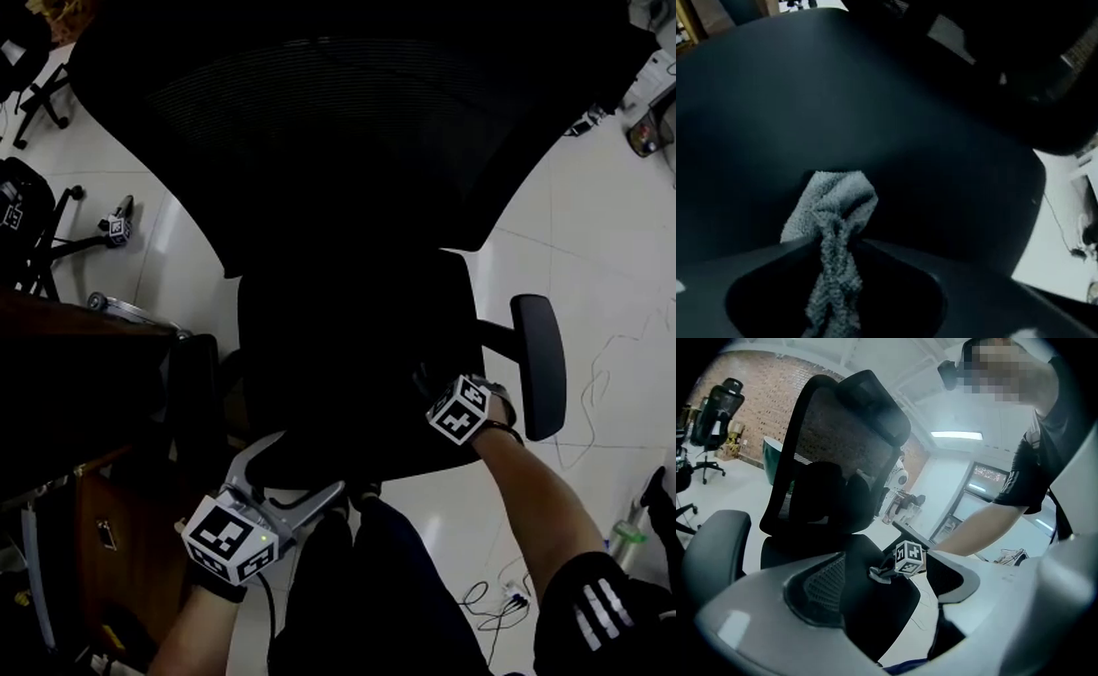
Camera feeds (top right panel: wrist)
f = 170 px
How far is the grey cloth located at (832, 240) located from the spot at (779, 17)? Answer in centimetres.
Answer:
35.8 centimetres
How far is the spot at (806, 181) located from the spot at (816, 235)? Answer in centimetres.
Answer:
4.1 centimetres
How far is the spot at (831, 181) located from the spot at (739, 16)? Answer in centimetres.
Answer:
36.5 centimetres
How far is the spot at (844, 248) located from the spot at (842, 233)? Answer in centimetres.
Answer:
0.9 centimetres
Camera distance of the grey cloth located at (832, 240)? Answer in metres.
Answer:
0.096 metres
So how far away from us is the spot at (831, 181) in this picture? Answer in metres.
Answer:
0.112 metres
